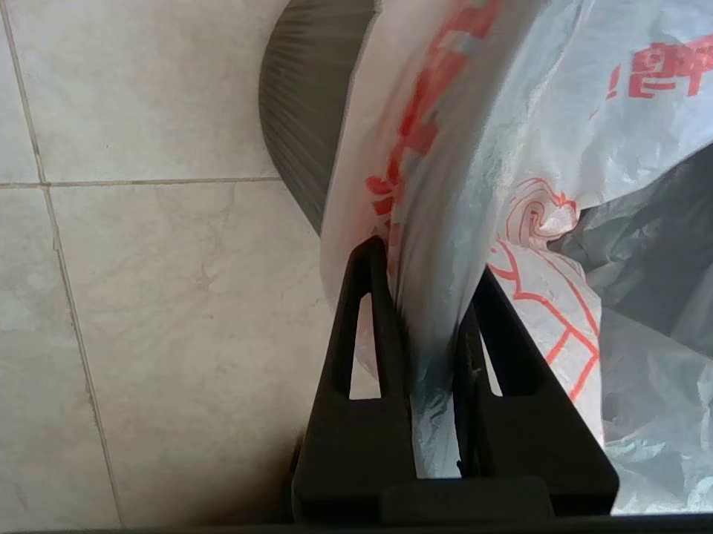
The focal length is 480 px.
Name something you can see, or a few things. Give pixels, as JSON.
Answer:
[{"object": "dark bin wall", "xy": [303, 97]}]

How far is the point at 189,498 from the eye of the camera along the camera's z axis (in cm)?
48.0

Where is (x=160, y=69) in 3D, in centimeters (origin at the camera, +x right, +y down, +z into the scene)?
(-12.2, -12.4, 30.6)

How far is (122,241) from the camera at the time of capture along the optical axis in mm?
346

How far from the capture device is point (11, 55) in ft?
0.914

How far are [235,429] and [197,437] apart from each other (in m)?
0.034

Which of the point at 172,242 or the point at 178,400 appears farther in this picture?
the point at 178,400

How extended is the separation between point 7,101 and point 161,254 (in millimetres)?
128

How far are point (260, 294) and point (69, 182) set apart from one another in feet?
0.515

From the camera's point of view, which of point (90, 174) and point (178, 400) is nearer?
point (90, 174)

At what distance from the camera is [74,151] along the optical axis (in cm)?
31.0

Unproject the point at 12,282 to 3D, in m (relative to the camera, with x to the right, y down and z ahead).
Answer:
(-0.233, 0.011, 0.333)

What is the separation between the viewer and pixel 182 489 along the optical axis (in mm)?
471

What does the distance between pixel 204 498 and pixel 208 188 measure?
326mm

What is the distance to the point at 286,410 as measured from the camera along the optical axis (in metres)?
0.475

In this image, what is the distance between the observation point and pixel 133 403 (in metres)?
0.409

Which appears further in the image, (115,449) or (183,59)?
(115,449)

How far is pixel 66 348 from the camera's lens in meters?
0.367
